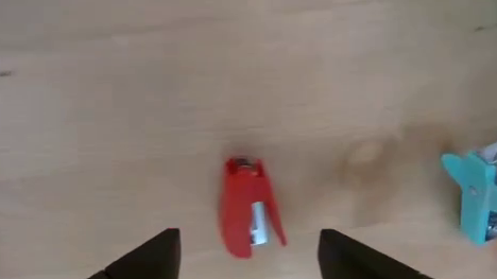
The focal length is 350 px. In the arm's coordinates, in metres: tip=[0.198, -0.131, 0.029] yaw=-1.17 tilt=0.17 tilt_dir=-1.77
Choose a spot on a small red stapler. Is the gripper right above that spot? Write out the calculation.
Small red stapler: at (247, 201)
Spot straight below the gripper: (229, 194)
Error right in the picture ≈ 0.008 m
Error up in the picture ≈ -0.002 m
Picture right, in the arm's axes = (cos(yaw), sin(yaw)) = (cos(-1.17), sin(-1.17)) = (0.390, -0.921)
Picture up, in the arm's axes = (-sin(yaw), cos(yaw)) = (0.921, 0.390)
Move = error right · picture right + error up · picture up = 0.008 · (0.390, -0.921) + (-0.002) · (0.921, 0.390) = (0.001, -0.008) m
New position = tip + move = (0.198, -0.131) + (0.001, -0.008) = (0.199, -0.139) m
Distance to move = √(0.001² + (-0.008)²) = 0.008 m
Lined up (within 0.02 m)? 0.008 < 0.02, so yes
